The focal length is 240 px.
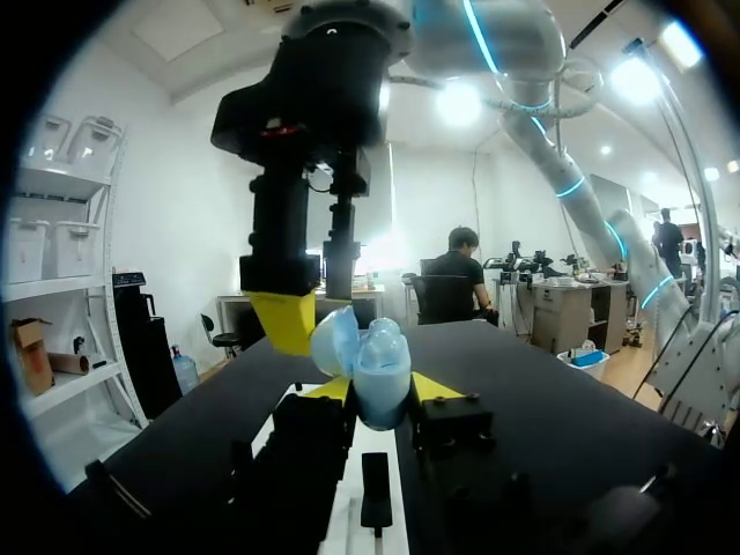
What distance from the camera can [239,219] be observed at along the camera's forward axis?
2.51 m

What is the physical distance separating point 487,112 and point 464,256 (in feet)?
5.46

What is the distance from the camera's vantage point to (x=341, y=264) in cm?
16.9

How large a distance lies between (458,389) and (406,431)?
124 millimetres

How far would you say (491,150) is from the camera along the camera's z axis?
104.46 inches

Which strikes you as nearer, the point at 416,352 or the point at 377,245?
the point at 416,352

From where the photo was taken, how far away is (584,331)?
134.0 cm

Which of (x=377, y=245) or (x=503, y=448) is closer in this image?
(x=503, y=448)

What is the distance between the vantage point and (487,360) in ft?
1.37

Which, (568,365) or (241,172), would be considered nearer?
(568,365)

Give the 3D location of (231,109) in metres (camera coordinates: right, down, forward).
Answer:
(-0.083, -0.097, 0.090)

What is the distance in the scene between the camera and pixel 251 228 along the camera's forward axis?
2788 millimetres

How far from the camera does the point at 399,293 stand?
2.74 m

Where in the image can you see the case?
(372, 368)

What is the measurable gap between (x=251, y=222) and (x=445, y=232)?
2.46 metres

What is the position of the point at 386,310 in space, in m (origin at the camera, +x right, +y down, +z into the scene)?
(0.063, 0.309, 2.726)

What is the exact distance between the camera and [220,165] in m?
2.02

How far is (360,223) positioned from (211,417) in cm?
264.2
